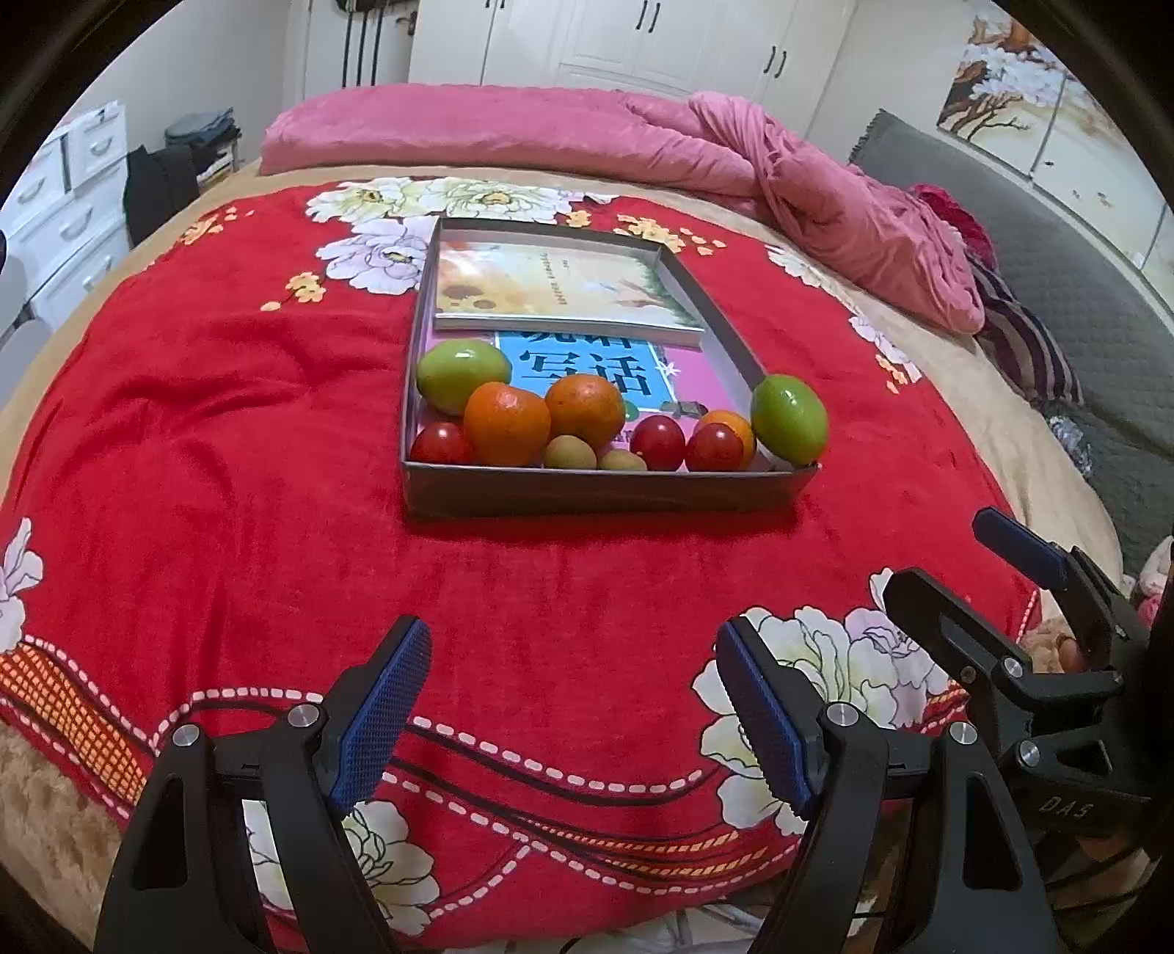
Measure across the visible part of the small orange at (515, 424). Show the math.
True span ~ 3.9 cm
Edge pixels: (464, 424), (549, 424)
Span in the image = 549 - 464 = 85 px
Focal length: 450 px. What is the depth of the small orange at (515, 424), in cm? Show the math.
Distance from the camera = focal length * true span / span in the image = 450 * 3.9 / 85 = 20.6 cm
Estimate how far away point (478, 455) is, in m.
0.20
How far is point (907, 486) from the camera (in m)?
0.29
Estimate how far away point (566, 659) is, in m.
0.18
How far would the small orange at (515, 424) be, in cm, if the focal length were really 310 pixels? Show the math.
Distance from the camera = focal length * true span / span in the image = 310 * 3.9 / 85 = 14.2 cm
